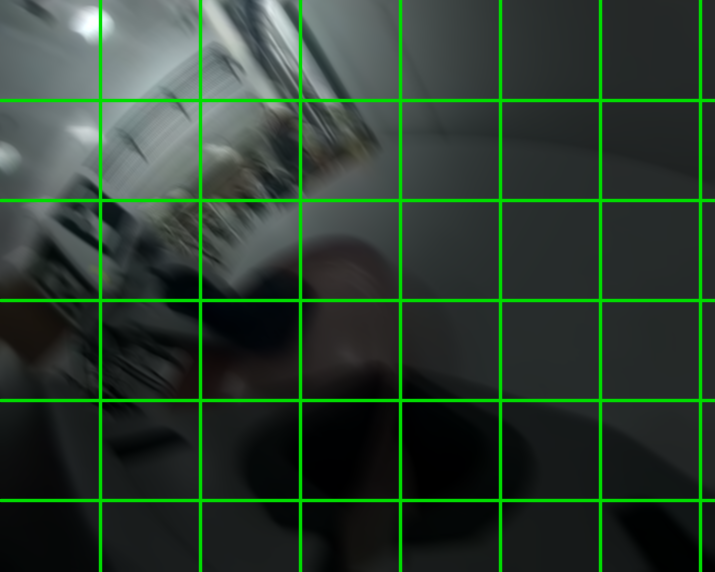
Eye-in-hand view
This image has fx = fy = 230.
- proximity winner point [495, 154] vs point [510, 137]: point [495, 154]
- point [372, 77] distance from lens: 52.6 cm
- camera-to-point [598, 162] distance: 13.6 cm
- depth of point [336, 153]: 81.1 cm
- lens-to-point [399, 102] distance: 51.8 cm
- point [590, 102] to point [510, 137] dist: 16.8 cm
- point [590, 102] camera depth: 14.6 cm
